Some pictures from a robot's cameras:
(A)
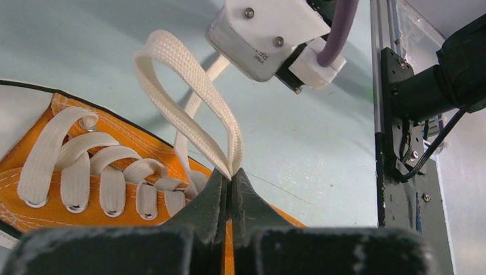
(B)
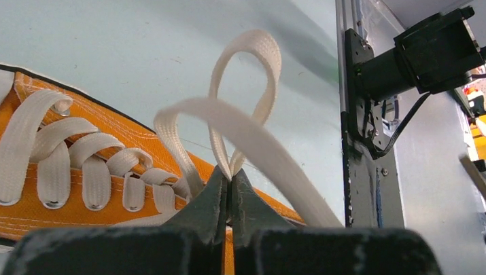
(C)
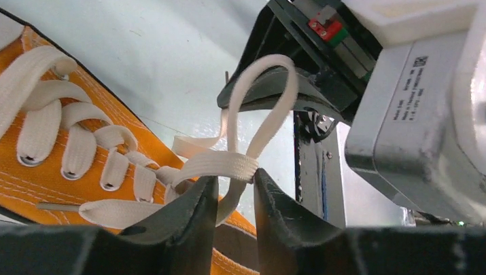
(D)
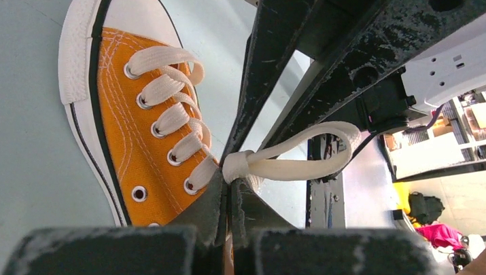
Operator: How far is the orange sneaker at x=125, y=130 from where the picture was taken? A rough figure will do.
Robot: Its depth is about 15 centimetres.
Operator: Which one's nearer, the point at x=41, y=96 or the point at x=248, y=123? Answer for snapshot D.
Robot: The point at x=248, y=123 is nearer the lens.
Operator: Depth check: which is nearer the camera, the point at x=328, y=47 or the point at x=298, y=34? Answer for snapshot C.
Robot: Should be the point at x=328, y=47.
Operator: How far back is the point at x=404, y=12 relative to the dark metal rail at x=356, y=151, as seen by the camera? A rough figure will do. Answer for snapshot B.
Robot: 29 centimetres more distance.
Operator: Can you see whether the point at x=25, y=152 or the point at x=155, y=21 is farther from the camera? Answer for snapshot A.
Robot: The farther one is the point at x=155, y=21.
